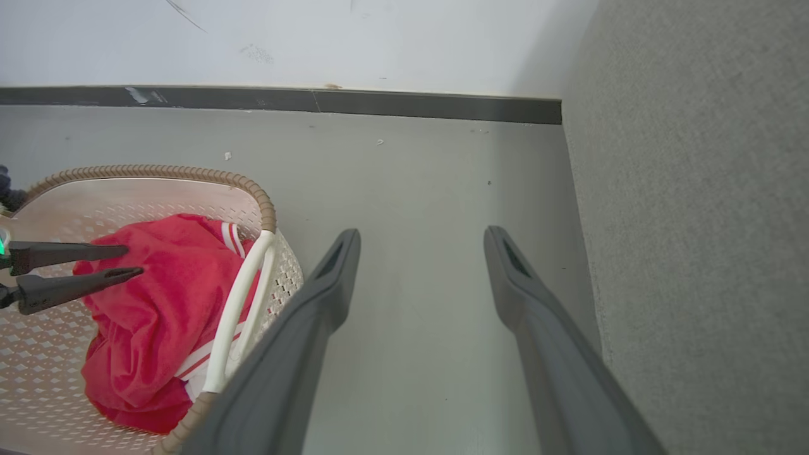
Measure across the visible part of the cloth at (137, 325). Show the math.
Real size: about 19.5 cm
Endpoints: (106, 416), (177, 214)
Size in pixels = sqrt((177 - 106)^2 + (416 - 214)^2) = 214 px
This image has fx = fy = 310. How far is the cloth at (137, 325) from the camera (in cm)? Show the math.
Distance from the camera = focal length * real size / size in pixels = 310 * 19.5 / 214 = 28.2 cm
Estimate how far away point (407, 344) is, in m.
0.343
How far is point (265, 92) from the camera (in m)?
0.509
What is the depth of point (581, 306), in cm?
35.0
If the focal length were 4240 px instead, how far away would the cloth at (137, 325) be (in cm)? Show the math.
Distance from the camera = focal length * real size / size in pixels = 4240 * 19.5 / 214 = 386.4 cm
